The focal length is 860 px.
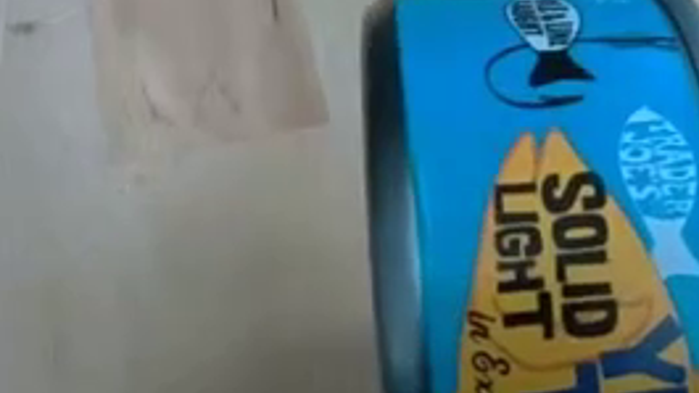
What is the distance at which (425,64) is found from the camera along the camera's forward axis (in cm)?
8.2

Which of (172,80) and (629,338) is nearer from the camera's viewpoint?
(629,338)

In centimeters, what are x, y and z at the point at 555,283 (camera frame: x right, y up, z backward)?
(1.7, -0.7, -7.0)

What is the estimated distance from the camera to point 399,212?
7.5 centimetres

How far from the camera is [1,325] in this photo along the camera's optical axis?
161 millimetres

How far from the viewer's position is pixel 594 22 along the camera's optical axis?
0.084m

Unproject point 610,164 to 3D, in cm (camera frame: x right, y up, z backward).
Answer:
(2.3, 0.3, -7.3)

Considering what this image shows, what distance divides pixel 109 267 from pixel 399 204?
10.3 cm

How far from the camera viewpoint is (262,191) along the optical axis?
0.171 m

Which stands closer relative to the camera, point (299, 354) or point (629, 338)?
point (629, 338)

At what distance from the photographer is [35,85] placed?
0.187 metres

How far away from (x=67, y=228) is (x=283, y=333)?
46mm

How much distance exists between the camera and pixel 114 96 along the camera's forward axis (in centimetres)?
18.5

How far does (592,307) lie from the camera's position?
0.070 metres

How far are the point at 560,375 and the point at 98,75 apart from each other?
0.141 meters

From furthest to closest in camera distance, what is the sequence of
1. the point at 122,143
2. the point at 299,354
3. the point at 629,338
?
the point at 122,143
the point at 299,354
the point at 629,338

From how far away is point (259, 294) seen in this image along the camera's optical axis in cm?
16.0

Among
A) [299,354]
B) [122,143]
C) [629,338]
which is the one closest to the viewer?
[629,338]

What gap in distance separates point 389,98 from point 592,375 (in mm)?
31

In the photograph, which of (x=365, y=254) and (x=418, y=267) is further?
(x=365, y=254)

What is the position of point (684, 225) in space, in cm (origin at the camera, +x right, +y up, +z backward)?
(2.9, -0.2, -7.1)

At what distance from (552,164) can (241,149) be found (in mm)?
109
